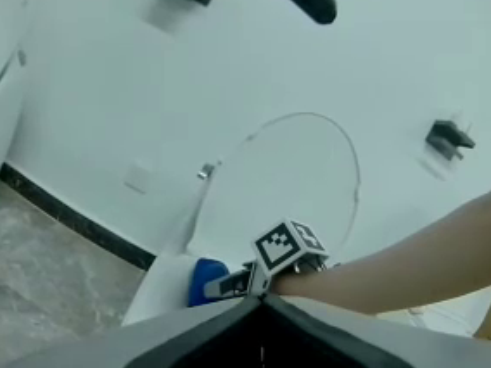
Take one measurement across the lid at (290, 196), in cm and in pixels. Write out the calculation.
Real size ≈ 35.4 cm
Opposite edges: (214, 171), (354, 217)
Apparent size = √((354 - 214)² + (217 - 171)²) = 147 px
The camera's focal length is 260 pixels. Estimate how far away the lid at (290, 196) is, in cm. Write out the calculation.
Depth = focal length · real size / apparent size = 260 · 35.4 / 147 = 62.6 cm
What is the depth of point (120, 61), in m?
0.833
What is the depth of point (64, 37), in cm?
80.5
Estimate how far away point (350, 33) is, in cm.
83.2
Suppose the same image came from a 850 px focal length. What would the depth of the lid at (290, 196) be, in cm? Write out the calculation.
Depth = focal length · real size / apparent size = 850 · 35.4 / 147 = 204.7 cm
